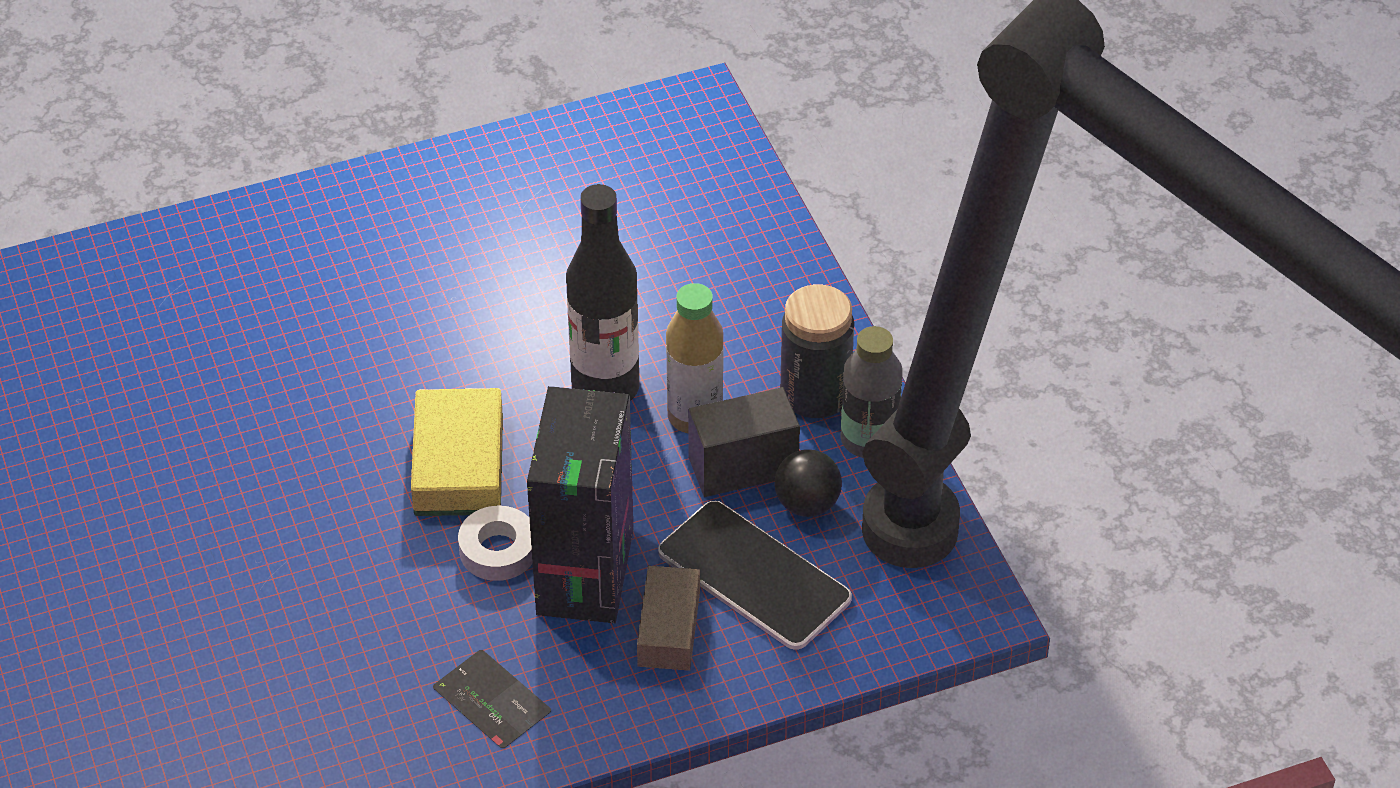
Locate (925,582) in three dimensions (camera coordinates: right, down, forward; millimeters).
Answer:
(187, 156, 2539)

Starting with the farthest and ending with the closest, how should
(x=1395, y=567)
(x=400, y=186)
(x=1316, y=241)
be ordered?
(x=1395, y=567), (x=400, y=186), (x=1316, y=241)

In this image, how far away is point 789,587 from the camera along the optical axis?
99.44 inches

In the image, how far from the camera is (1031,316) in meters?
3.809

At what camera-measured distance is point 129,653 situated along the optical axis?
249.3cm

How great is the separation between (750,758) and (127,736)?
1.071 meters

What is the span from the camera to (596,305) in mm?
2567

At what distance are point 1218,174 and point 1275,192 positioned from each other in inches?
1.55

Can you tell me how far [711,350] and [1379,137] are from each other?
172.1 centimetres

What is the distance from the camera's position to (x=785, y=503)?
2.562m

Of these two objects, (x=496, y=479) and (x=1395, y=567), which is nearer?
(x=496, y=479)

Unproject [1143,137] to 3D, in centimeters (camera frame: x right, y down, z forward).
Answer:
(29.8, -17.3, 205.9)

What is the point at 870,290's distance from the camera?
151.13 inches

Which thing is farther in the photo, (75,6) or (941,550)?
(75,6)

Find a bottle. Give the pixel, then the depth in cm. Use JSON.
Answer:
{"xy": [869, 388], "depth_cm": 256.3}

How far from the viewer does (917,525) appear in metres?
2.530

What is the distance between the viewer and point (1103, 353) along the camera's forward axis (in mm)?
3767

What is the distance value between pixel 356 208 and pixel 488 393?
296 mm

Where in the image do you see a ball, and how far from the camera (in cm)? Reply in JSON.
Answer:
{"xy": [808, 483], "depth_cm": 254.5}
